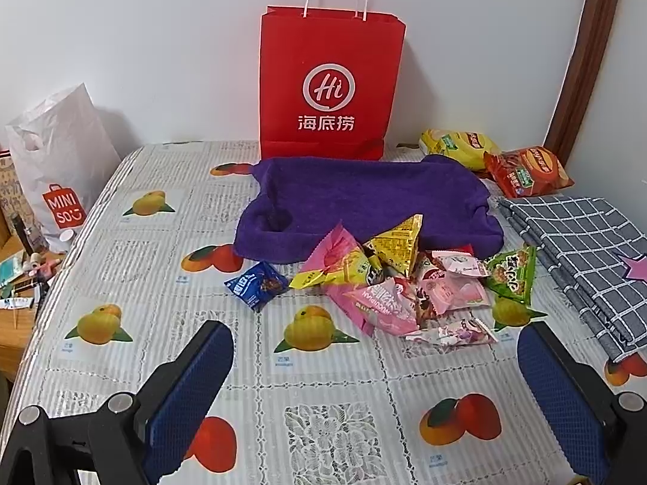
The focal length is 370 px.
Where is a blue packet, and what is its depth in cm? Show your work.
Location: (257, 284)
Opposite edges: (246, 269), (270, 301)
Apparent size = √((270 − 246)² + (301 − 269)²) = 40 px
Actual size ≈ 4.6 cm
Depth = focal length × actual size / apparent size = 370 × 4.6 / 40 = 42.5 cm
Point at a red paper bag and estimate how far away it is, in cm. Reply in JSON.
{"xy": [332, 88], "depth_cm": 57.1}
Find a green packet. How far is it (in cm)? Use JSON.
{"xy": [513, 275], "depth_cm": 43.8}
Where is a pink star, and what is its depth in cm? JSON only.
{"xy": [646, 273], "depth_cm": 47.9}
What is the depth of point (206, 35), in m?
0.562
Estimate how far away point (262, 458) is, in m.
0.253
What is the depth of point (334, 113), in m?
0.602
